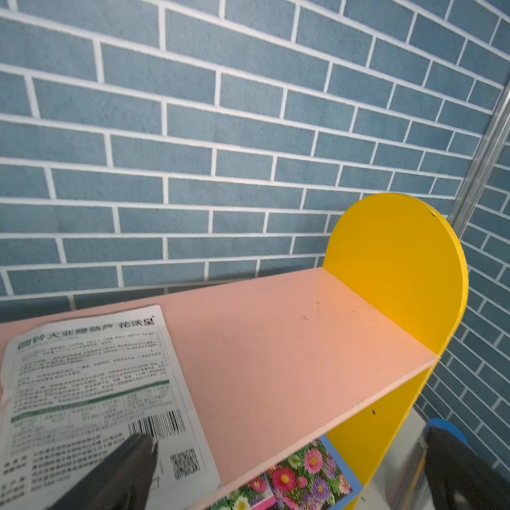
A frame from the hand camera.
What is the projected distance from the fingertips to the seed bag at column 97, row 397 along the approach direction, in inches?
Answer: 3.1 in
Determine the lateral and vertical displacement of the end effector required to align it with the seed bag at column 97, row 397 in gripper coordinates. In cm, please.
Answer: 13.3 cm left, then 7.4 cm down
